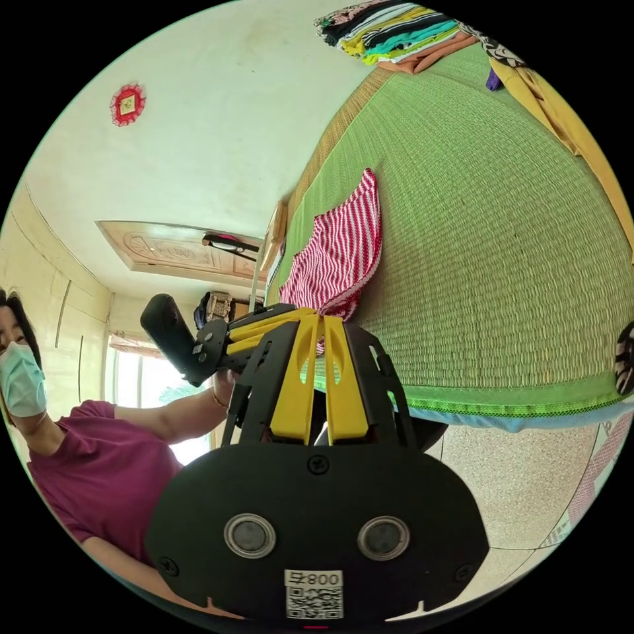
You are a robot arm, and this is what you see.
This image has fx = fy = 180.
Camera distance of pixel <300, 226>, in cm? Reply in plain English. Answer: Along the camera's viewing axis, pixel <300, 226> is 73.4 cm out.
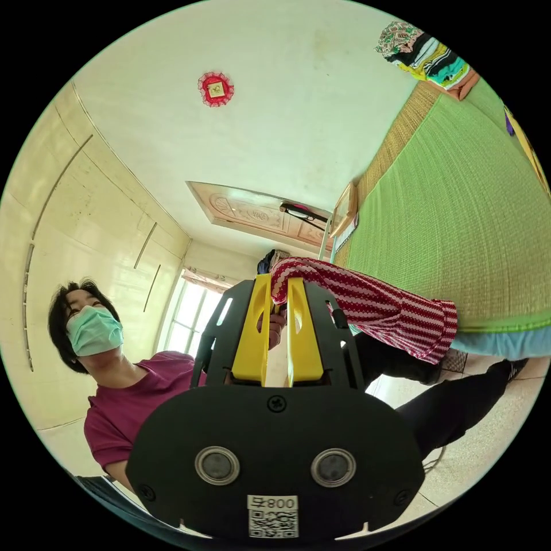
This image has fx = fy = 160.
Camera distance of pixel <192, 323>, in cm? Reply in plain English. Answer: Along the camera's viewing axis, pixel <192, 323> is 365.9 cm out.
